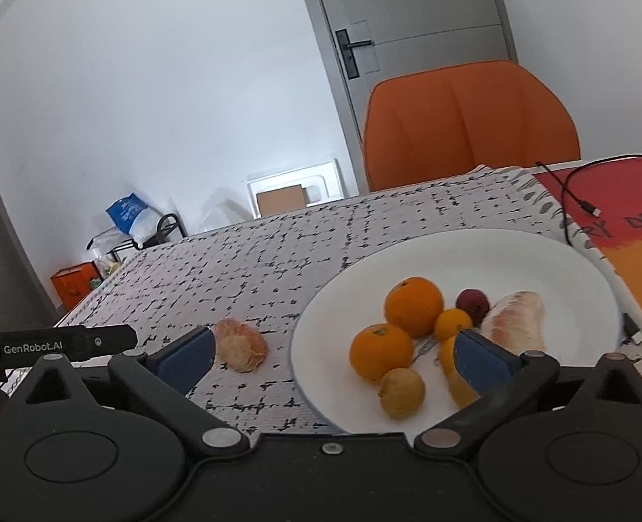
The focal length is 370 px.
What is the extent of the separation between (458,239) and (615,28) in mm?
937

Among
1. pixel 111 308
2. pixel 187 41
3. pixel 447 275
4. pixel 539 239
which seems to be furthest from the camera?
pixel 187 41

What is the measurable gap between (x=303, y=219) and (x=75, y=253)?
8.001 feet

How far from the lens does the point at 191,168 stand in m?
1.872

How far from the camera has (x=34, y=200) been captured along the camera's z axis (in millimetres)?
2085

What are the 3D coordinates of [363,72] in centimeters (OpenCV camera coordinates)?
(18.5, -84.1, 151.9)

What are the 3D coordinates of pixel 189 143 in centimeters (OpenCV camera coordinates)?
(-69.3, -60.7, 180.5)

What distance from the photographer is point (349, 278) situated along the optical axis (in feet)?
0.956

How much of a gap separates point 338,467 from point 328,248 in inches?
14.71

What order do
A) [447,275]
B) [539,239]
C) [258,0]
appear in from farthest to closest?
[258,0]
[447,275]
[539,239]

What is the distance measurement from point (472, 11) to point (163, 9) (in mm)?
1507

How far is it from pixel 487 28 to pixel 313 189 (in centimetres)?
115.2

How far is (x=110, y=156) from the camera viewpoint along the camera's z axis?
1.888 m

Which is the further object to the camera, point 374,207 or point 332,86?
point 332,86

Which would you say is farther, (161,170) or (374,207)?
(161,170)

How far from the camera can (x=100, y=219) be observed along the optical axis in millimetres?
2097

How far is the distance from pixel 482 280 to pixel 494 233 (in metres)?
0.040

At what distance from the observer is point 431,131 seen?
0.722 meters

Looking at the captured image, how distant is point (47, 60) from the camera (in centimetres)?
159.8

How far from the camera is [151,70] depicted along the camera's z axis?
1.623 metres

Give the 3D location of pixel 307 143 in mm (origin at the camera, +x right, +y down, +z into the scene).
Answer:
(-67, -560, 1726)

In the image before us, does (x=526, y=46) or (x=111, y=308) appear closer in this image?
(x=111, y=308)

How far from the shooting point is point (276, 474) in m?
0.051
